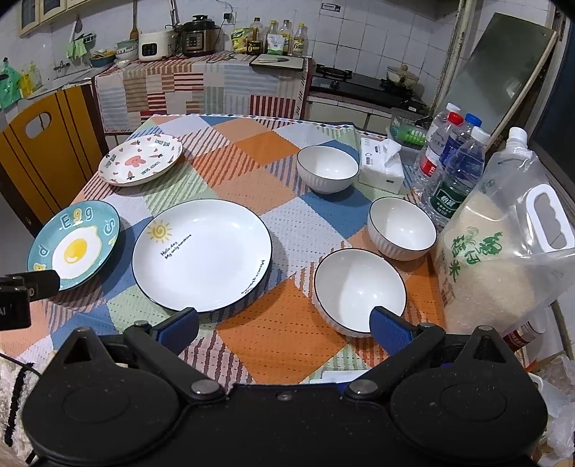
Query: What's the straight distance from the rice bag seen at (503, 259) over to the spot at pixel (145, 85)? A rough figure will do.
Result: 1.74 m
Query: What's the straight distance from the spot at pixel (107, 421) over to the spot at pixel (437, 268)? A rough figure will do.
Result: 0.43 m
Query: What's the straight distance from the spot at pixel (439, 48) over to the spot at pixel (283, 88)? A rough figure will do.
Result: 1.11 m
